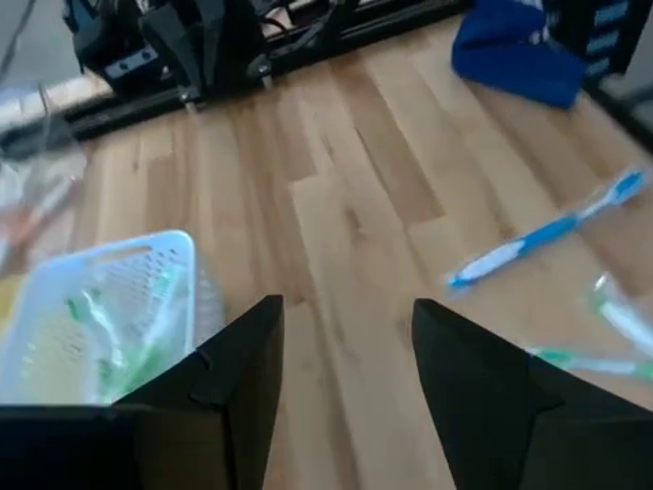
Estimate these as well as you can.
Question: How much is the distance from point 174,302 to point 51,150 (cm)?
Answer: 37.4 centimeters

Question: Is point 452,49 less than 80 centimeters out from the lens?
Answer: yes

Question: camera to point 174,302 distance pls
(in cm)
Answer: 34.3 centimeters

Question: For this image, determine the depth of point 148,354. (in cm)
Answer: 31.3 centimeters

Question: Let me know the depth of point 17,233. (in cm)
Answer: 49.3 centimeters

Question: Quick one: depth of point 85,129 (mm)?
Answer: 592 millimeters

